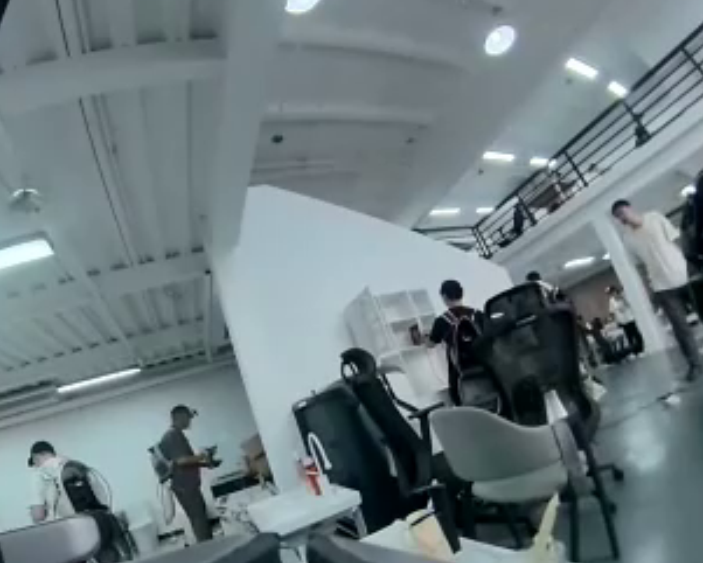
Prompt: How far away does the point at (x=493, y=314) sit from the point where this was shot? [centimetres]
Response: roughly 165.5 centimetres

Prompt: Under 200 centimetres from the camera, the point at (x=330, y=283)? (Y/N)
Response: N

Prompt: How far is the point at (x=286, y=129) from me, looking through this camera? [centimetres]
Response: roughly 616.5 centimetres

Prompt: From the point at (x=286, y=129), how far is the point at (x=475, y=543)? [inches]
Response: roughly 258.5 inches

